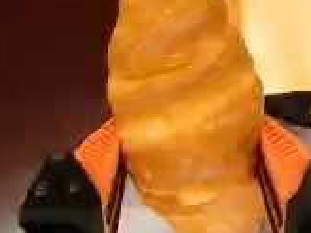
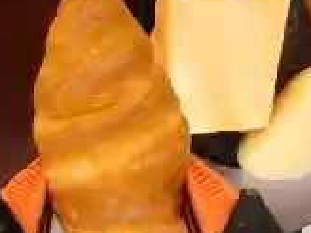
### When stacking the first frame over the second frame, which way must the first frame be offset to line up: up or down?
Down.

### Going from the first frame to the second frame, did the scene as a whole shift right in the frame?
No.

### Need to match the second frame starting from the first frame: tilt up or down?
Up.

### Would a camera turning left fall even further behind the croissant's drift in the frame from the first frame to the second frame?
No.

